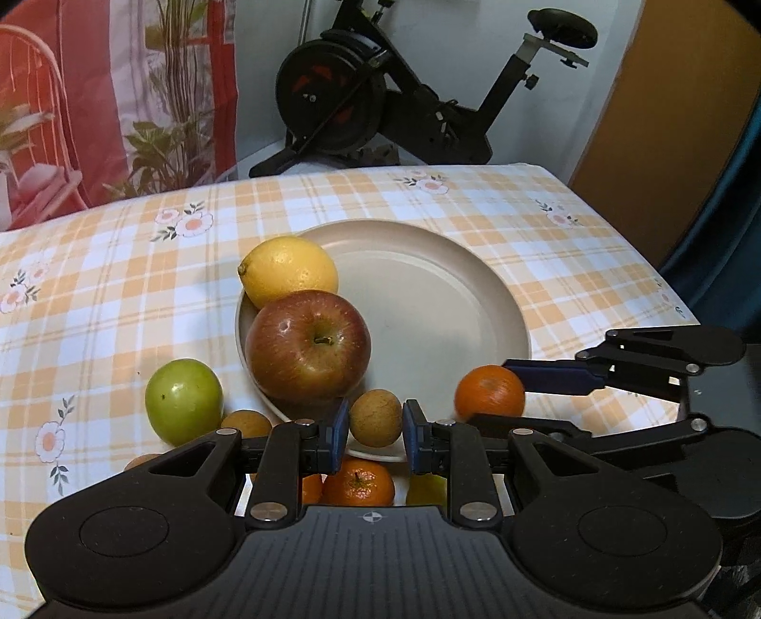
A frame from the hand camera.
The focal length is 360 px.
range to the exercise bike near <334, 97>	1.07 m
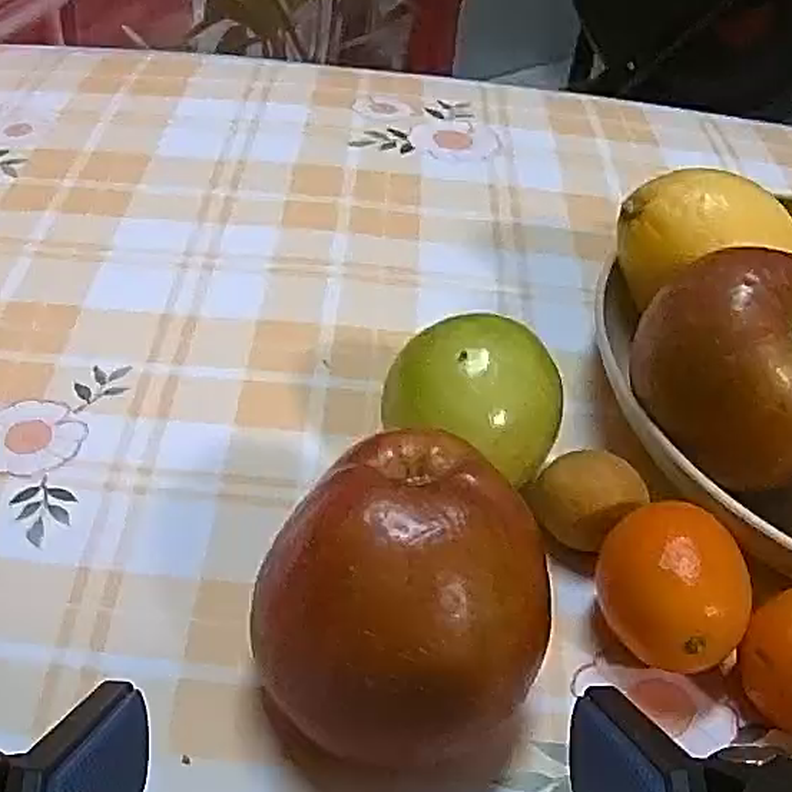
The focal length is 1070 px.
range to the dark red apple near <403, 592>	0.19 m
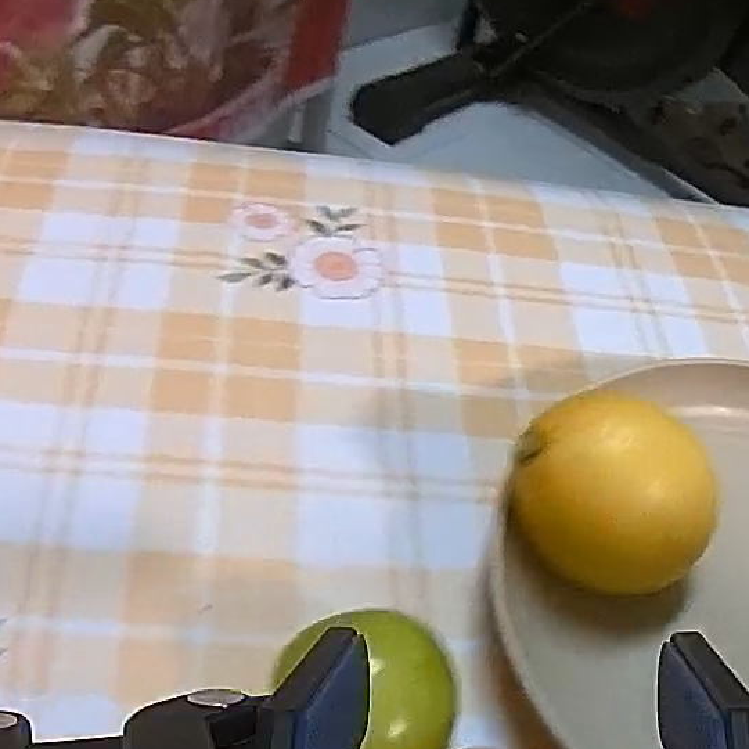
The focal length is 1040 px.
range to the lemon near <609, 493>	0.27 m
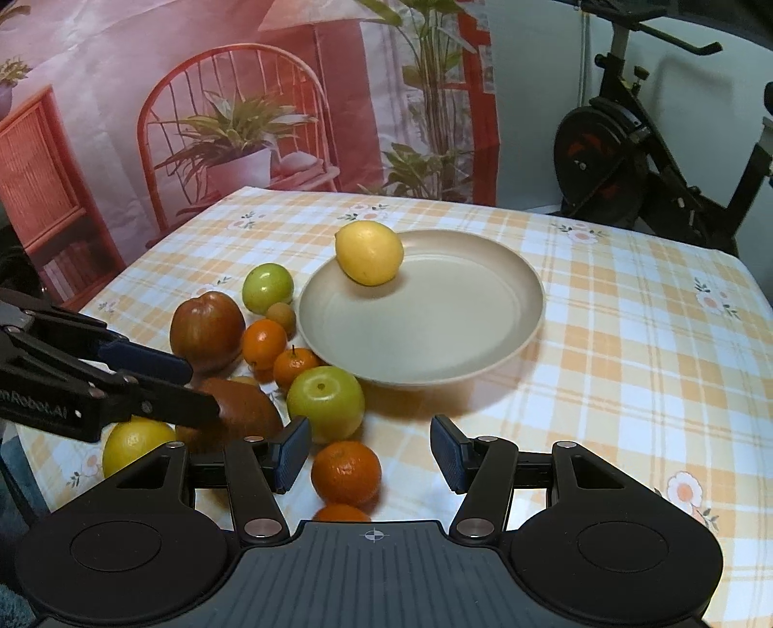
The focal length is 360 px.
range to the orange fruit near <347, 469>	0.18 m
